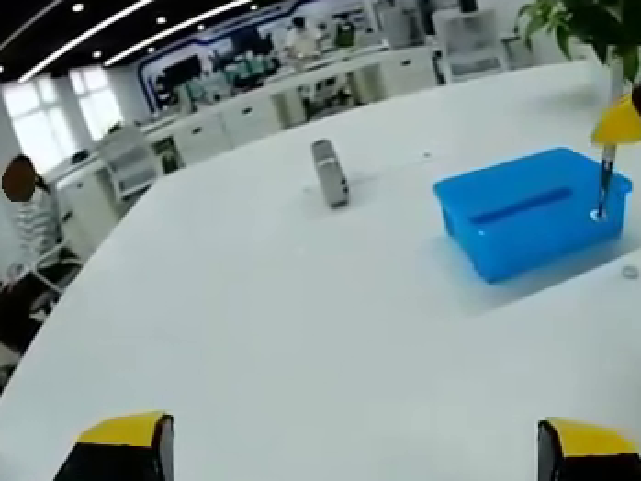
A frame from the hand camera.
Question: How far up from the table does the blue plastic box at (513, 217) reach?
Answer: It's 5.3 centimeters tall.

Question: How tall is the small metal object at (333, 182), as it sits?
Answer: Its top is 6.7 centimeters up.

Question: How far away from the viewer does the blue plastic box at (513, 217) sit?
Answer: Estimated at 38.6 centimeters.

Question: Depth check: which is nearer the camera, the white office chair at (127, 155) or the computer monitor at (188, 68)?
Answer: That would be the white office chair.

